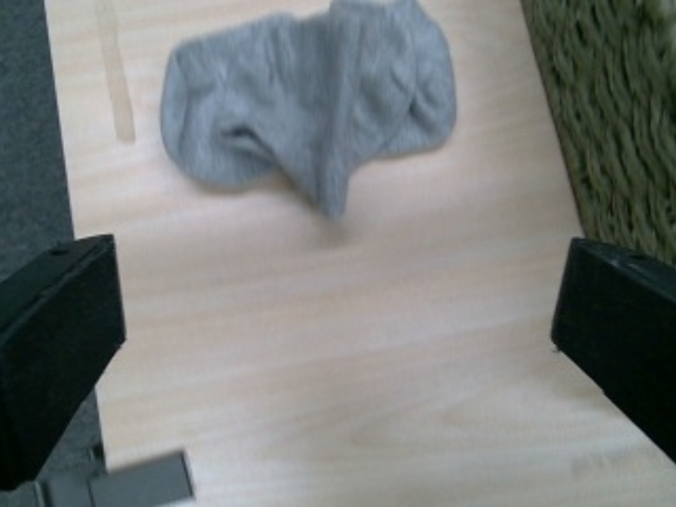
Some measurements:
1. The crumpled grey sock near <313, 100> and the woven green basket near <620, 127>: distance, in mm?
130 millimetres
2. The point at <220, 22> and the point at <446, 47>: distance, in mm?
115 millimetres
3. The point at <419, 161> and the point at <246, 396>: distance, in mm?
138 millimetres
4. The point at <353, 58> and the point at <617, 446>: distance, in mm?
213 millimetres
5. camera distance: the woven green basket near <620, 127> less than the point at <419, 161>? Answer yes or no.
yes
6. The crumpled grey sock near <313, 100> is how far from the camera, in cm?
22.0 centimetres
